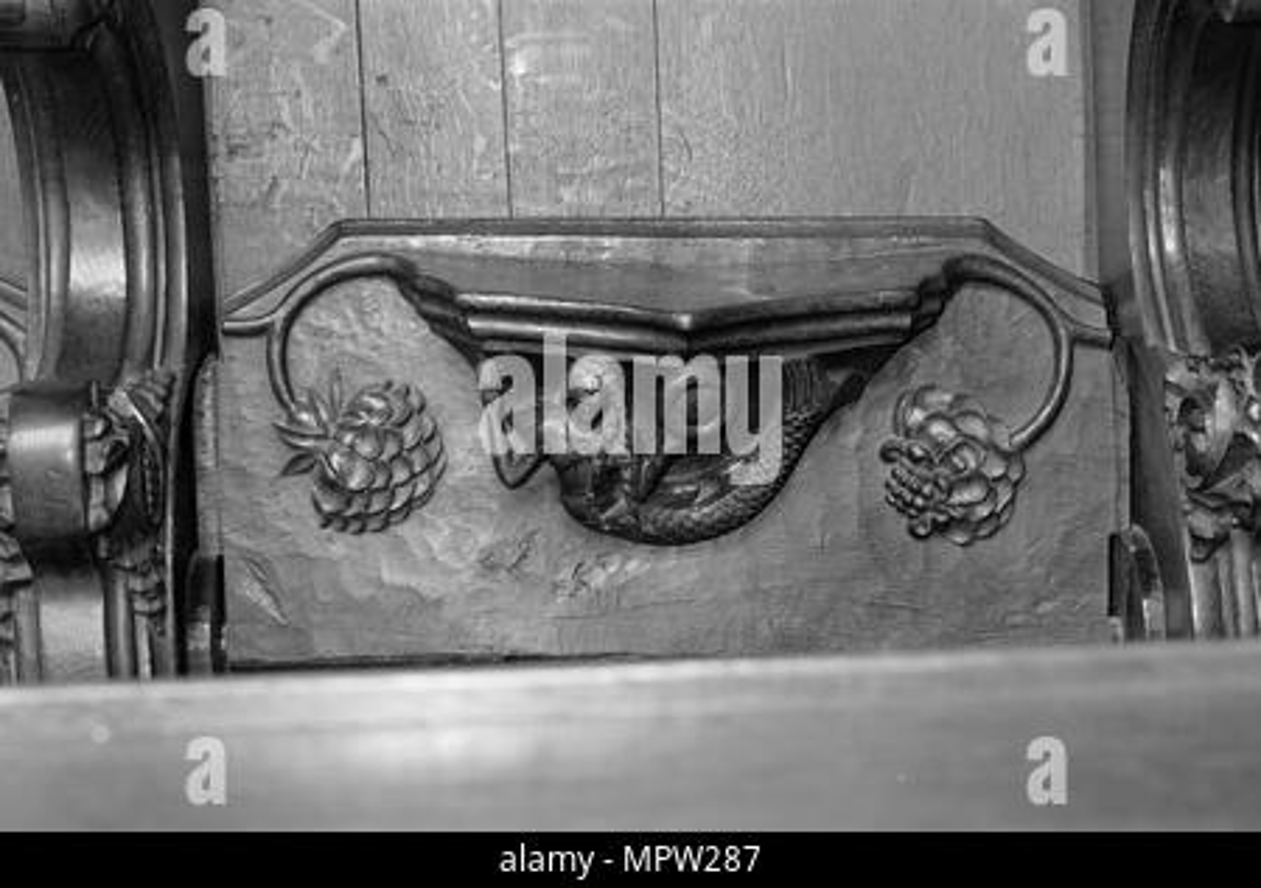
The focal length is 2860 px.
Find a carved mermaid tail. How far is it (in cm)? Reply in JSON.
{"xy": [699, 477], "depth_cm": 194.1}
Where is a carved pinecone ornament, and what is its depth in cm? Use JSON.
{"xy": [365, 455], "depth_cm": 194.8}
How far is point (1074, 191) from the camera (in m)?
2.00
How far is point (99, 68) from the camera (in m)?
1.83
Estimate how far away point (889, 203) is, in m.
1.99
